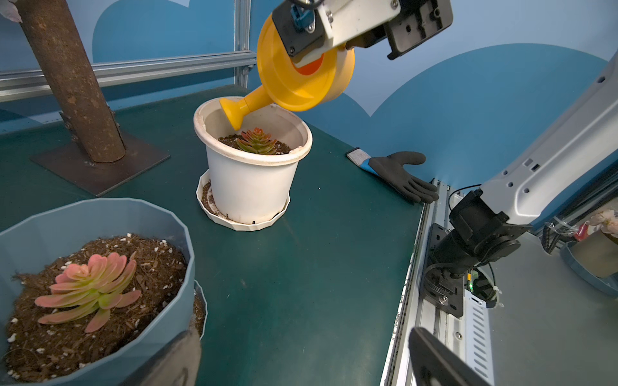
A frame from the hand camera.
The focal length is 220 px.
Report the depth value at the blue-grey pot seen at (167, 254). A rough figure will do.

From where the picture was taken, the blue-grey pot seen at (167, 254) is about 9 in away.

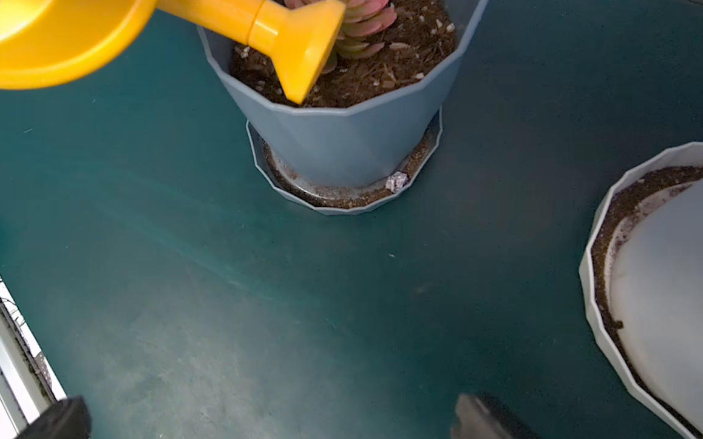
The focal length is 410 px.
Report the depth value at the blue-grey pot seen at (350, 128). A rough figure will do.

From where the picture was taken, the blue-grey pot seen at (350, 128) is about 7 in away.

